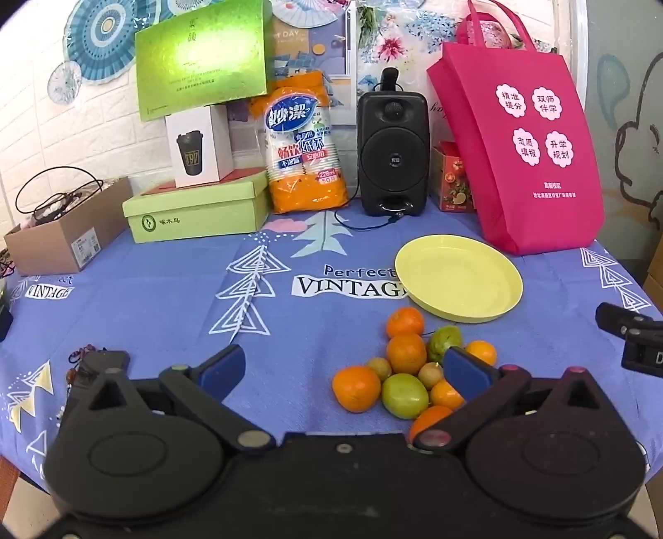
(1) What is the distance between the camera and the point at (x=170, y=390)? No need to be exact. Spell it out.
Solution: Seven centimetres
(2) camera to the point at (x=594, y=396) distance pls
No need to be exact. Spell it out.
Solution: Six centimetres
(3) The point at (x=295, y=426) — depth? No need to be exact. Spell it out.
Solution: Twenty-five centimetres
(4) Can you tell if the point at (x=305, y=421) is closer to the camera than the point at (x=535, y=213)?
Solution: Yes
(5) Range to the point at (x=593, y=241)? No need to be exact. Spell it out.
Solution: Forty-nine centimetres
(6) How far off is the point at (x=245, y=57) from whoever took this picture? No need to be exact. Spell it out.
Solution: Forty-three centimetres
